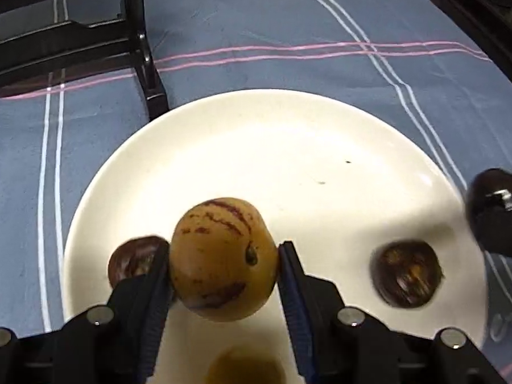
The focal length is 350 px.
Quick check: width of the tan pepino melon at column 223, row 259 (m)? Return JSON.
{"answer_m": 0.04}
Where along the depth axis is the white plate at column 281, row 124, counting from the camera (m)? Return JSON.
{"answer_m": 0.25}
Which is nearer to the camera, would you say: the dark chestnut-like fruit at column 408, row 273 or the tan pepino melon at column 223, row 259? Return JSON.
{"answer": "tan pepino melon"}
